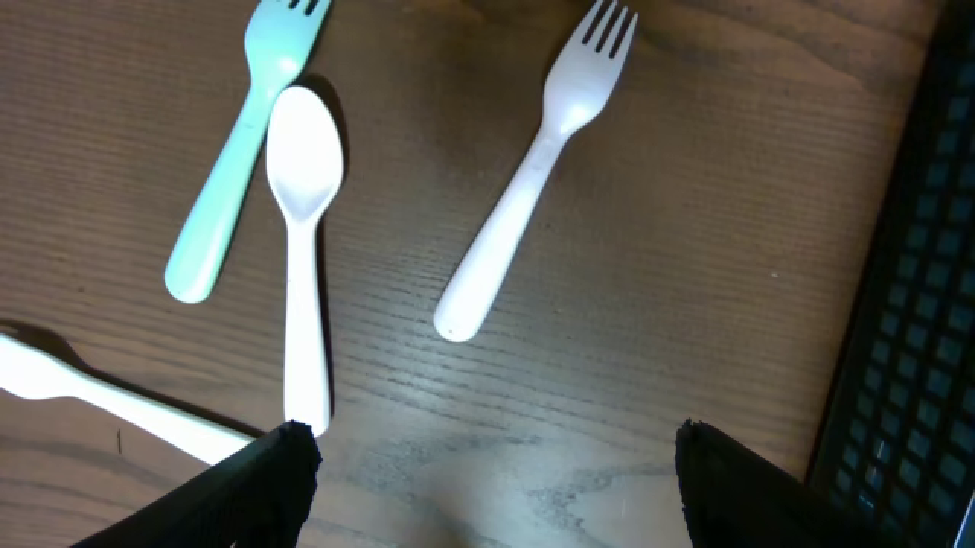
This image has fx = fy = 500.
### In standard image pixel coordinates, would the check x(the white serving spoon at x=306, y=166) < x(the fork at x=587, y=67) pass?
yes

### If the photo is trimmed a little at a time from the top, which of the fork at x=587, y=67 or the white serving spoon at x=306, y=166 gets cut off first?
the fork

### Which should a helper touch first if told to work through the objects from right to left in this photo, the white serving spoon at x=306, y=166 or the fork at x=587, y=67?
the fork

### With y measured upward from the image's bottom edge, which of the white serving spoon at x=306, y=166 or the fork at x=587, y=67 comes first when sorting by y descending?
the fork

